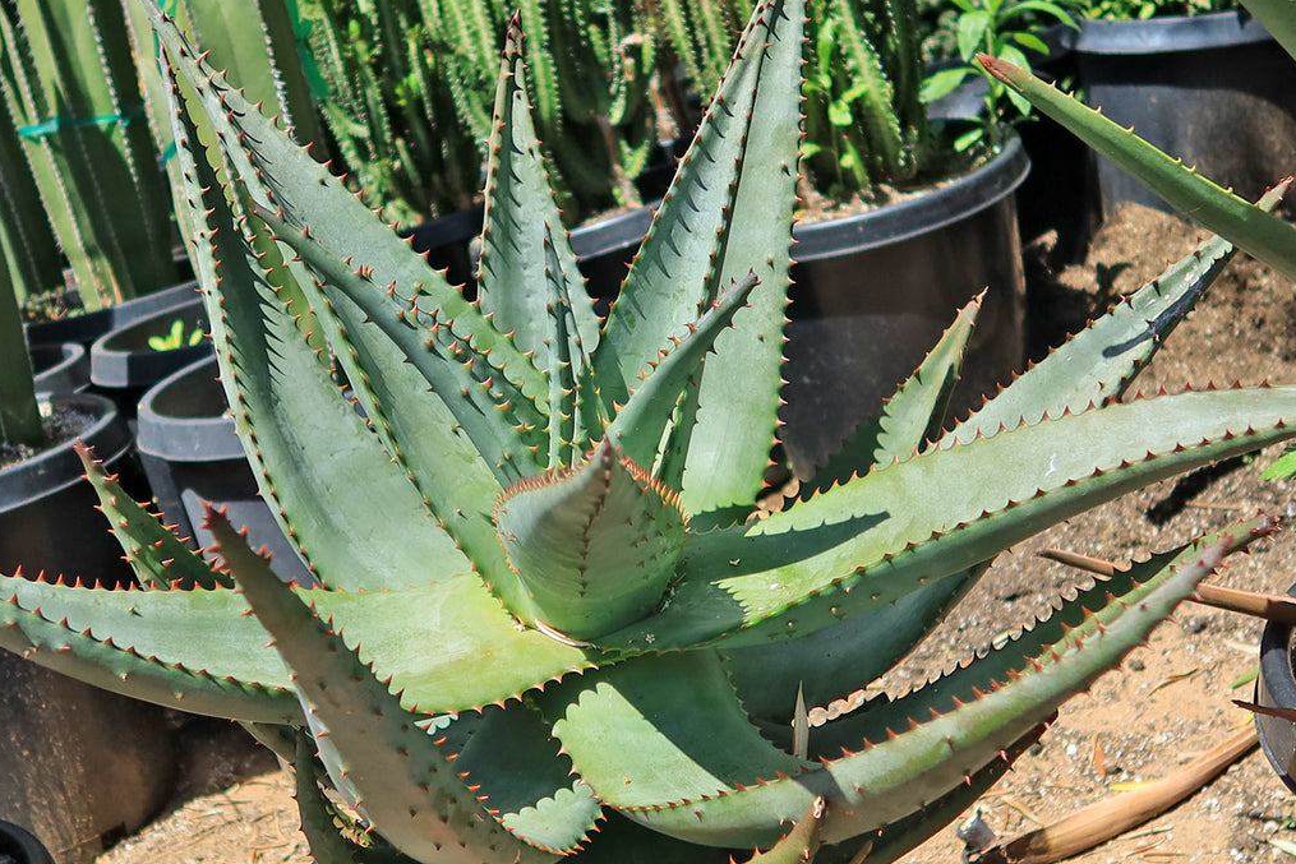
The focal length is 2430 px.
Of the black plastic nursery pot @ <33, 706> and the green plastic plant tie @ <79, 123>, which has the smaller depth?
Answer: the black plastic nursery pot
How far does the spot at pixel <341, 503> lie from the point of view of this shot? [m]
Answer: approx. 1.01 m
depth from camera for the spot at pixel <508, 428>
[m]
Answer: approx. 0.96 m
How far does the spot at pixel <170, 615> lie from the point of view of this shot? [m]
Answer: approx. 0.95 m
